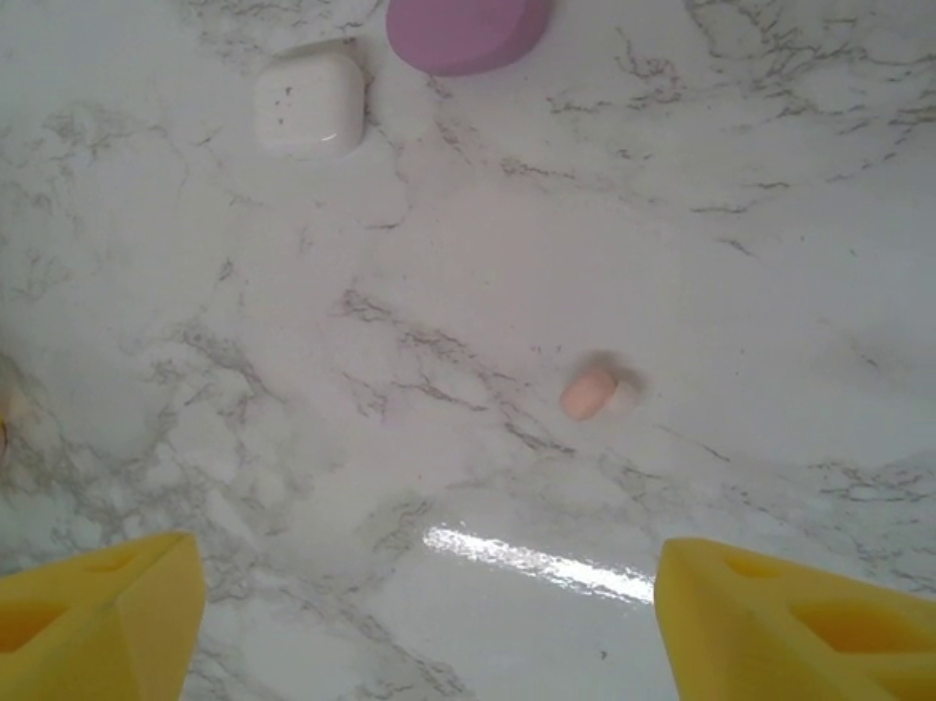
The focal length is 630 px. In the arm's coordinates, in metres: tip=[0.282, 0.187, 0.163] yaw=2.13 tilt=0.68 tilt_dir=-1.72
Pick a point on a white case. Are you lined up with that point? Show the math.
White case: pixel (310, 96)
Where the gripper would land if lowered vertically: (657, 412)
Error right in the picture ~ -0.139 m
Error up in the picture ~ 0.128 m
Picture right, in the arm's axes = (cos(yaw), sin(yaw)) = (cos(2.13), sin(2.13)) = (-0.531, 0.848)
Picture up, in the arm's axes = (-sin(yaw), cos(yaw)) = (-0.848, -0.531)
Move = error right * picture right + error up * picture up = -0.139 * (-0.531, 0.848) + 0.128 * (-0.848, -0.531) = (-0.035, -0.186) m
New position = tip + move = (0.282, 0.187) + (-0.035, -0.186) = (0.247, 0.001) m
Distance to move = sqrt((-0.035)**2 + (-0.186)**2) = 0.189 m
Lined up (within 0.02 m)? 0.189 >= 0.02, so no
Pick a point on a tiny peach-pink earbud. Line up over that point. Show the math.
Tiny peach-pink earbud: pixel (585, 392)
Where the gripper would land if lowered vertically: (657, 412)
Error right in the picture ~ -0.022 m
Error up in the picture ~ 0.007 m
Picture right, in the arm's axes = (cos(yaw), sin(yaw)) = (cos(2.13), sin(2.13)) = (-0.531, 0.848)
Picture up, in the arm's axes = (-sin(yaw), cos(yaw)) = (-0.848, -0.531)
Move = error right * picture right + error up * picture up = -0.022 * (-0.531, 0.848) + 0.007 * (-0.848, -0.531) = (0.006, -0.022) m
New position = tip + move = (0.282, 0.187) + (0.006, -0.022) = (0.288, 0.165) m
Distance to move = sqrt(0.006**2 + (-0.022)**2) = 0.023 m
Lined up before the move (within 0.02 m)? 0.023 >= 0.02, so no
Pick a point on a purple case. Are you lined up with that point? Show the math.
Purple case: pixel (466, 8)
Where the gripper would land if lowered vertically: (657, 412)
Error right in the picture ~ -0.060 m
Error up in the picture ~ 0.145 m
Picture right, in the arm's axes = (cos(yaw), sin(yaw)) = (cos(2.13), sin(2.13)) = (-0.531, 0.848)
Picture up, in the arm's axes = (-sin(yaw), cos(yaw)) = (-0.848, -0.531)
Move = error right * picture right + error up * picture up = -0.060 * (-0.531, 0.848) + 0.145 * (-0.848, -0.531) = (-0.091, -0.128) m
New position = tip + move = (0.282, 0.187) + (-0.091, -0.128) = (0.191, 0.059) m
Distance to move = sqrt((-0.091)**2 + (-0.128)**2) = 0.157 m
Lined up (within 0.02 m)? 0.157 >= 0.02, so no
